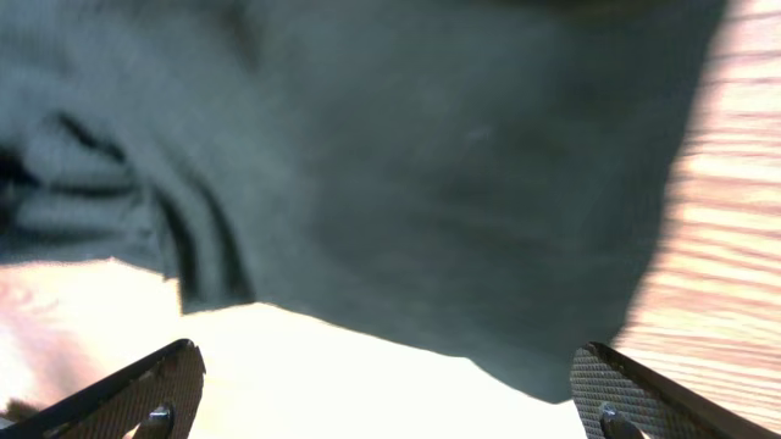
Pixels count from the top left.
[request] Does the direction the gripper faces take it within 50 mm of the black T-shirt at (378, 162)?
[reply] Yes.
